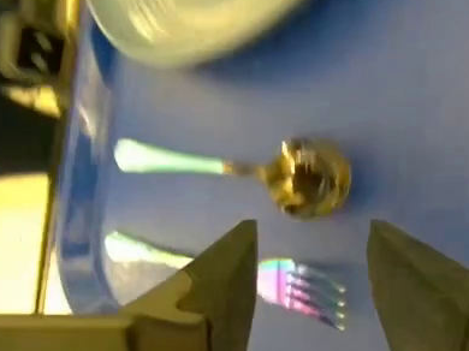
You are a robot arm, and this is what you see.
What advance is still needed to bring the fingertips level with the fork at (297,287)? Answer in millimetres. Tell me briefly. Answer: Around 84 mm to go.
What advance is still needed to bring the fingertips level with the spoon? Answer in millimetres. Tell me briefly. Answer: Around 84 mm to go.
What advance is still needed to bring the fingertips level with the handle at (142,158)? Answer in millimetres. Tell me briefly. Answer: Around 178 mm to go.
Up-down offset from the TCP line to the fork at (297,287), per the wrist camera? Answer in millimetres. Tell me briefly. Answer: Offset is 80 mm down.
Checking alignment with the handle at (142,158): does the arm go left or right? Tell me briefly. Answer: Hmm, left.
